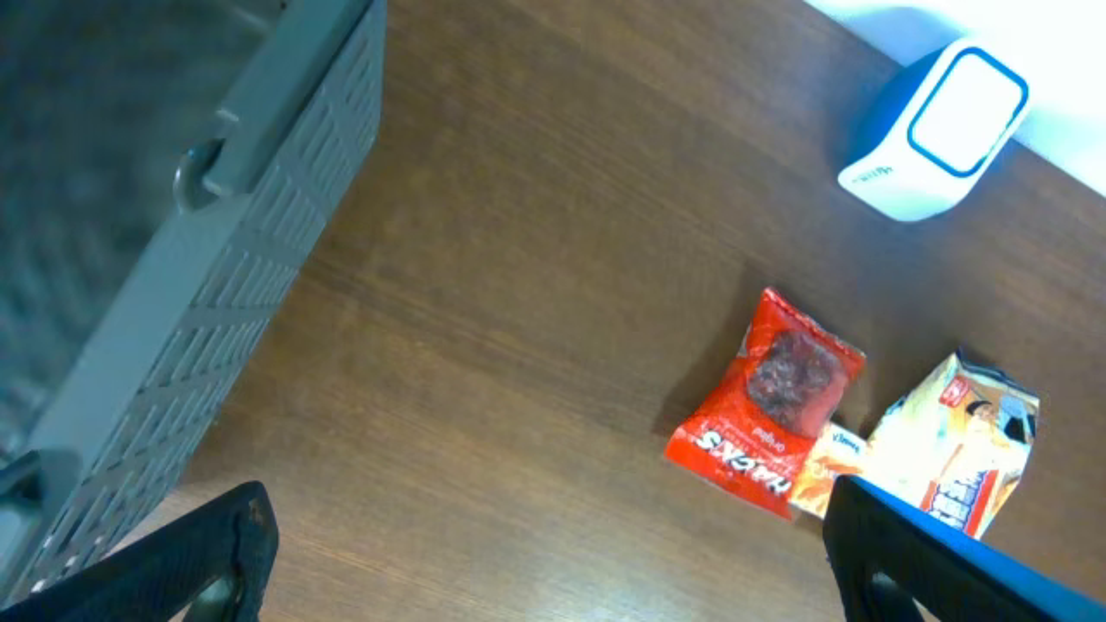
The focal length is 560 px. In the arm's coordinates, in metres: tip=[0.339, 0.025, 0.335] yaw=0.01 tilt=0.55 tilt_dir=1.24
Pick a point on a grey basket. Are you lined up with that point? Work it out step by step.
Grey basket: pixel (113, 431)
Where the gripper would land: (461, 381)
Offset right in the image ≈ -0.104 m
Offset up in the image ≈ 0.003 m
Image right, in the arm's axes = (cos(yaw), sin(yaw)) = (cos(0.01), sin(0.01)) = (1.000, 0.010)
Image up, in the arm's axes = (-sin(yaw), cos(yaw)) = (-0.010, 1.000)
Move = offset right × image right + offset up × image up = -0.104 × (1.000, 0.010) + 0.003 × (-0.010, 1.000) = (-0.104, 0.002) m
Target = tip + move = (0.339, 0.025) + (-0.104, 0.002) = (0.235, 0.027) m
Length of the move = √((-0.104)² + 0.002²) = 0.104 m
Lined up (within 0.02 m)? 0.104 ≥ 0.02, so no
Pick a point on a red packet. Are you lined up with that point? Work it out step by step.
Red packet: pixel (743, 443)
Where the gripper would land: (461, 381)
Offset right in the image ≈ 0.223 m
Offset up in the image ≈ -0.047 m
Image right, in the arm's axes = (cos(yaw), sin(yaw)) = (cos(0.01), sin(0.01)) = (1.000, 0.010)
Image up, in the arm's axes = (-sin(yaw), cos(yaw)) = (-0.010, 1.000)
Move = offset right × image right + offset up × image up = 0.223 × (1.000, 0.010) + (-0.047) × (-0.010, 1.000) = (0.223, -0.045) m
Target = tip + move = (0.339, 0.025) + (0.223, -0.045) = (0.562, -0.020) m
Length of the move = √(0.223² + (-0.045)²) = 0.227 m
Lined up (within 0.02 m)? 0.227 ≥ 0.02, so no
